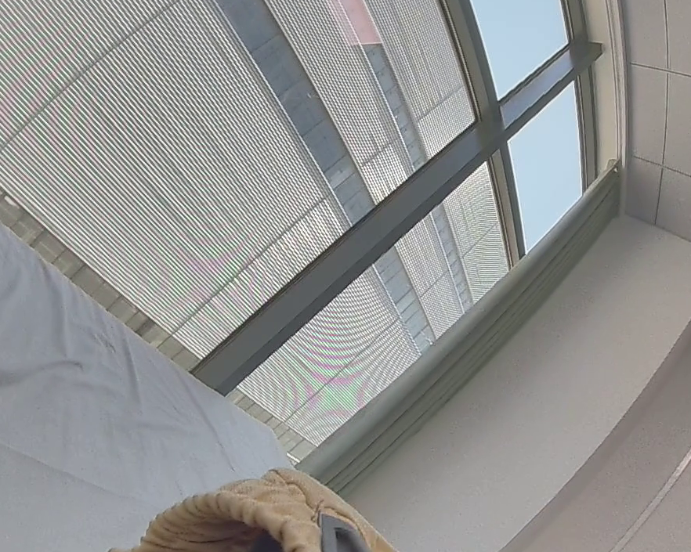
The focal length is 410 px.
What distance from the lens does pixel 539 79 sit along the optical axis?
1865mm

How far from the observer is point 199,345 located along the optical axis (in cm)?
143.3

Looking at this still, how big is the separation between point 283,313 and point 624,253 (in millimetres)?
2215

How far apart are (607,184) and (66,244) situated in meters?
2.848

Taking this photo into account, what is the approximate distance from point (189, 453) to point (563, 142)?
2478 mm

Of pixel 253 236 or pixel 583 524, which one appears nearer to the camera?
pixel 253 236

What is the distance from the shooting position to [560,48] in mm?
1961

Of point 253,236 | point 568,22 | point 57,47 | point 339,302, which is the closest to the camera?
point 57,47

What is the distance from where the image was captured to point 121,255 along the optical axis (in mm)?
1124

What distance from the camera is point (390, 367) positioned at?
2052 millimetres

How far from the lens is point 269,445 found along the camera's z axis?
1.442 meters

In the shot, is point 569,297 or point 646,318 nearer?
point 646,318

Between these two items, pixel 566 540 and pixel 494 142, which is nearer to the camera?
pixel 494 142

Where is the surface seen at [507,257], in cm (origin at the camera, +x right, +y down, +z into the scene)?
(92.9, -11.5, 227.8)

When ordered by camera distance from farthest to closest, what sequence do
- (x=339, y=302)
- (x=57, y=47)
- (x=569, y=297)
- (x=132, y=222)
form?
(x=569, y=297)
(x=339, y=302)
(x=132, y=222)
(x=57, y=47)

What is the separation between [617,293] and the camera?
2.218 meters

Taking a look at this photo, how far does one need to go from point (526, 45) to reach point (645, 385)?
1.814m

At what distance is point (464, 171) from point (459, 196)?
0.609 ft

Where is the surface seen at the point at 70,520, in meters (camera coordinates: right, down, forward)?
(-0.322, 0.288, 0.361)

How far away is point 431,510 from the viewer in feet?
6.009

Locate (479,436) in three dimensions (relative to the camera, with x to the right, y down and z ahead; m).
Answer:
(0.720, 0.833, 2.010)

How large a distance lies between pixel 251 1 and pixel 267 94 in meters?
0.287

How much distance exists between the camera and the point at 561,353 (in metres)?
2.137
